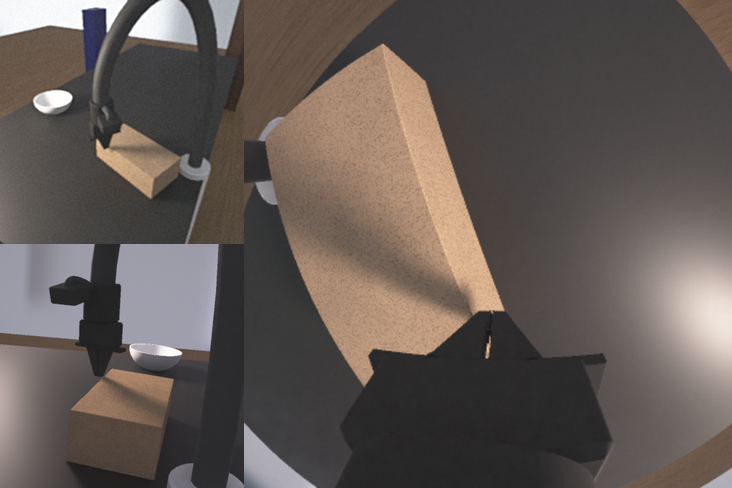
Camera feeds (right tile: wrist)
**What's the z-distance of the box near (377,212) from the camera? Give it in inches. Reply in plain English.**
Measured from the camera, the box near (377,212) is 5.0 inches away.

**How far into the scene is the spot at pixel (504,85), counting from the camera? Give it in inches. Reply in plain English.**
The depth of the spot at pixel (504,85) is 6.5 inches.

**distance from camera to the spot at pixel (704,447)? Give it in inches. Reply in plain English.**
The distance between the camera and the spot at pixel (704,447) comes out to 44.6 inches.

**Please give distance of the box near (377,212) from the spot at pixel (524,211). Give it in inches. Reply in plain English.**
A string stretched from the box near (377,212) to the spot at pixel (524,211) would measure 4.1 inches.

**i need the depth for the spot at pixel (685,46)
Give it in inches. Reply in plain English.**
The range from the camera to the spot at pixel (685,46) is 5.0 inches.

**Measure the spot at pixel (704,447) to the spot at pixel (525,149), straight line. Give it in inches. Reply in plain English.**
From the spot at pixel (704,447) to the spot at pixel (525,149) it is 110.9 inches.

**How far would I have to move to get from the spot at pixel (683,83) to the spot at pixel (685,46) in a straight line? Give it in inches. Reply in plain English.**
The actual distance between the spot at pixel (683,83) and the spot at pixel (685,46) is close to 1.7 inches.

